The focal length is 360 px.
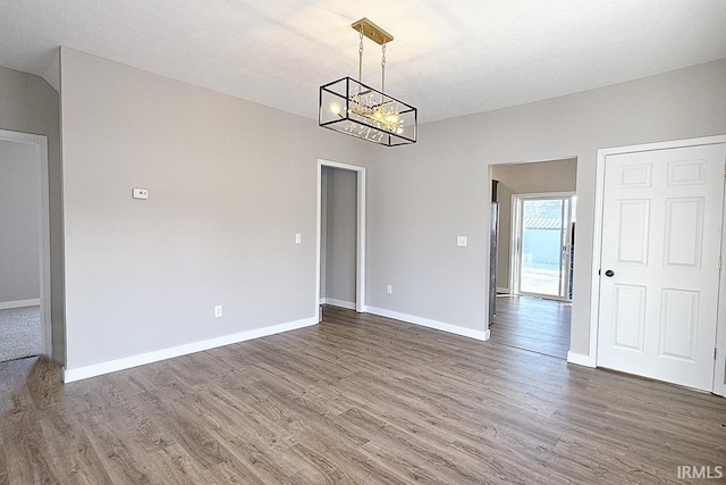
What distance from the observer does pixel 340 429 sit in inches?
96.0

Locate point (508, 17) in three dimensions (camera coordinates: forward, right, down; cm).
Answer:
(241, 97, -149)

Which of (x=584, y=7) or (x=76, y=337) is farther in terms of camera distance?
(x=76, y=337)

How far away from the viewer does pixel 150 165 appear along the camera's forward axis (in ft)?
11.4

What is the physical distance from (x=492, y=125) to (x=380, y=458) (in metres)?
3.71

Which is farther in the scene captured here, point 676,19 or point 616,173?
point 616,173

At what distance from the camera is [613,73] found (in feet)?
10.5

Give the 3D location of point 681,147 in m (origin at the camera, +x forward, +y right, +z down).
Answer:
(3.13, 2.74, -0.82)

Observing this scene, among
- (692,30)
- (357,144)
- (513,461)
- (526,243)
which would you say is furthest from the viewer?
(526,243)

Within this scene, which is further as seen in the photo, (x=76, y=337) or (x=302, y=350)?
(x=302, y=350)

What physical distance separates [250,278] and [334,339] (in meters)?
1.24

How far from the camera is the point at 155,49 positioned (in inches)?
117

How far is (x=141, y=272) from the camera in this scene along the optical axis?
344cm

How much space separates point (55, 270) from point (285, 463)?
3.12 m

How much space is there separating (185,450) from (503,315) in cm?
485

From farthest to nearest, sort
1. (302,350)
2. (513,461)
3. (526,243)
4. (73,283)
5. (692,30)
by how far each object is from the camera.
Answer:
1. (526,243)
2. (302,350)
3. (73,283)
4. (692,30)
5. (513,461)

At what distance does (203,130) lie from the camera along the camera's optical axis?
3.82 metres

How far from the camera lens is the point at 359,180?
5.68m

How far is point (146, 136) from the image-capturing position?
3434mm

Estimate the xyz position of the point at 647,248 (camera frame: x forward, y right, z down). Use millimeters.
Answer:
(3330, 2604, 52)

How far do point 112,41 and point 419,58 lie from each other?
2442 millimetres

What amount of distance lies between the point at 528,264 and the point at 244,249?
19.3 ft

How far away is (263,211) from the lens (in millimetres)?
4398
